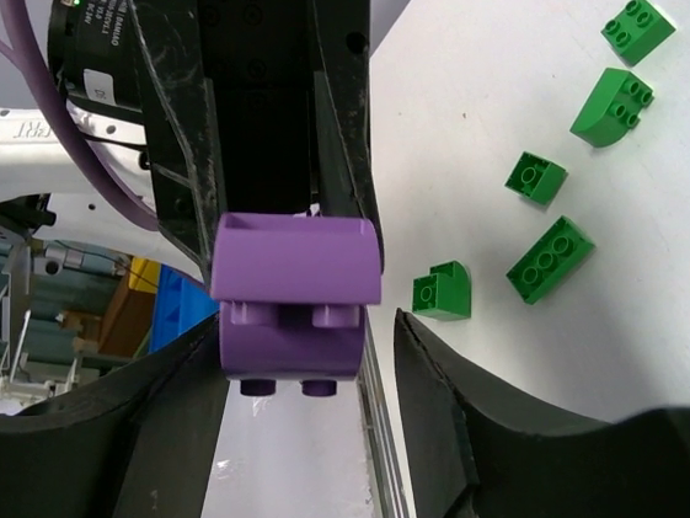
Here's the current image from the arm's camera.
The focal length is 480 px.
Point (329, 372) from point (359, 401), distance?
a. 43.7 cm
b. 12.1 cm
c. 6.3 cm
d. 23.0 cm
a

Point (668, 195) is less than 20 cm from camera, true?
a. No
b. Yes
a

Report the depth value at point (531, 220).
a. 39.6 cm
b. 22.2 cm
a

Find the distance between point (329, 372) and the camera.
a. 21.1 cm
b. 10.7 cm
b

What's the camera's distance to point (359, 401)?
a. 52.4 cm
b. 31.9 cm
a

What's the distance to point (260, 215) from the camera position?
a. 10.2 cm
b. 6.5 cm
a

